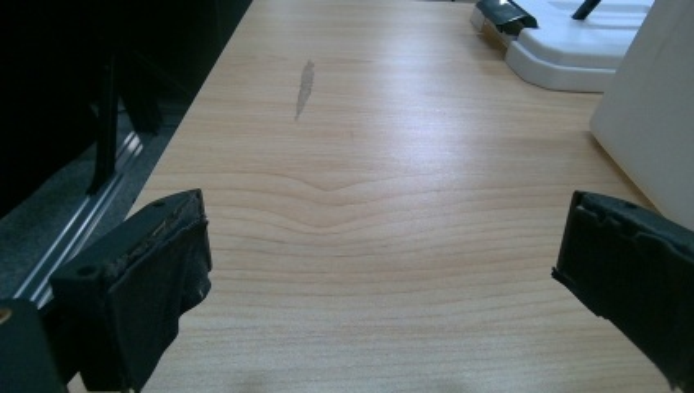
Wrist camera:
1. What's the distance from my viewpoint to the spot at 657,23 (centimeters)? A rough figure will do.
17 cm.
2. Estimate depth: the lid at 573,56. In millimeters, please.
257 mm.
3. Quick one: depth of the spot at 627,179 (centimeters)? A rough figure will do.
19 cm.
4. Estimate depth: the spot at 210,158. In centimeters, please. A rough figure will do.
19 cm.
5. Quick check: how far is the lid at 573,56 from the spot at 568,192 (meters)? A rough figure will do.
0.13 m.
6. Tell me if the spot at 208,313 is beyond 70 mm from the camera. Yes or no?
Yes.
